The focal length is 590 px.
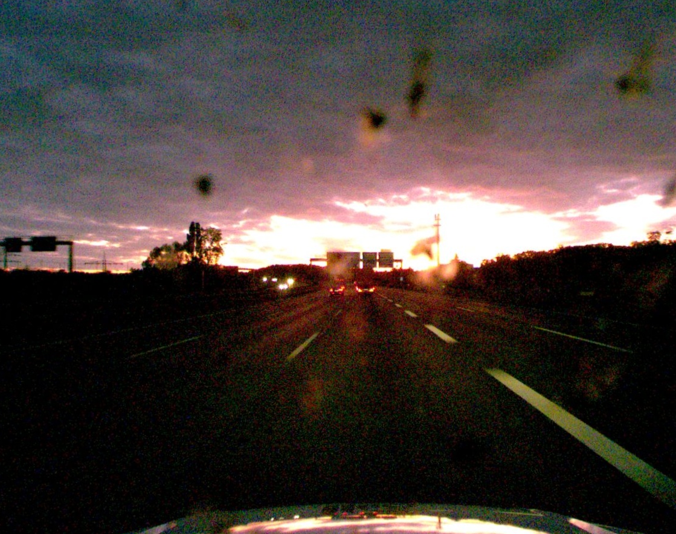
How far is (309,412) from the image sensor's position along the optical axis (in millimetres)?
6878

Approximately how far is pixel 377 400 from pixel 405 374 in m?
2.14

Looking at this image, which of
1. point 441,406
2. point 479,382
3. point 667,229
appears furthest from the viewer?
point 667,229

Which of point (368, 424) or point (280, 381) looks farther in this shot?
point (280, 381)

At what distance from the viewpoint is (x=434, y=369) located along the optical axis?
10.1 metres

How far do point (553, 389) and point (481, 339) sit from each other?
23.4 ft

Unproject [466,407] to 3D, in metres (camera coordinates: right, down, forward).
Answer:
(1.57, 1.67, 6.94)

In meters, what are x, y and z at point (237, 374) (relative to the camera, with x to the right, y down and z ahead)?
(-1.70, 1.84, 10.09)

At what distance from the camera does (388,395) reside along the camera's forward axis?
25.4 ft

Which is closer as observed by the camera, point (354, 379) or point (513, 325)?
point (354, 379)

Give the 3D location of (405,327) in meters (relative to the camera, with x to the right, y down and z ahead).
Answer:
(2.35, 2.03, 19.69)

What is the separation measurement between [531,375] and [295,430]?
477 centimetres

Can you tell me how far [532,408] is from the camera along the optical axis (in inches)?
267

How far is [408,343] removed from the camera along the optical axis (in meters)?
14.5

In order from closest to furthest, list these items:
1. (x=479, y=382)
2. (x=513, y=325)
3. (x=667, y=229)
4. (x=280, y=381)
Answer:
1. (x=479, y=382)
2. (x=280, y=381)
3. (x=513, y=325)
4. (x=667, y=229)

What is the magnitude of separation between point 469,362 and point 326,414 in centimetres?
480

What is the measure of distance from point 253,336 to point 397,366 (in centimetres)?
825

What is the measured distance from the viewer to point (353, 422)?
6.29m

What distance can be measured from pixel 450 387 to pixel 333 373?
2389 mm

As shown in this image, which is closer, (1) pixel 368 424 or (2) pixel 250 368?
(1) pixel 368 424

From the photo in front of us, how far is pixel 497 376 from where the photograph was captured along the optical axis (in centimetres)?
907

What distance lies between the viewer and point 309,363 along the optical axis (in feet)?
37.1

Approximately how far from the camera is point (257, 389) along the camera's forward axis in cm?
856
